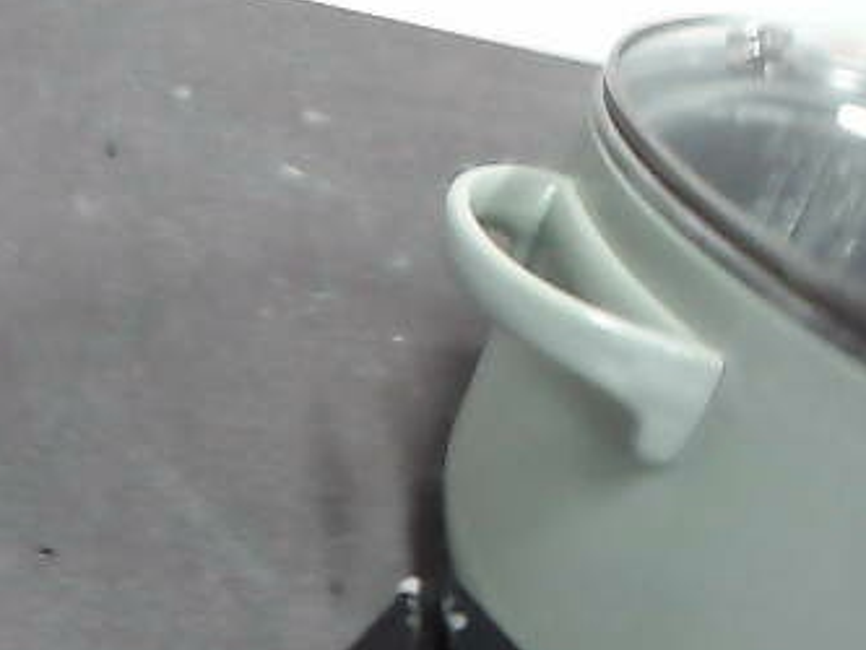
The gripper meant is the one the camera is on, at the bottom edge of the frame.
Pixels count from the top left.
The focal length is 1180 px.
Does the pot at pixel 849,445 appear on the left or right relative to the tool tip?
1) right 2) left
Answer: 1
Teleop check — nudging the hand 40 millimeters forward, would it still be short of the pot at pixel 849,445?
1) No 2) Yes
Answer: 2
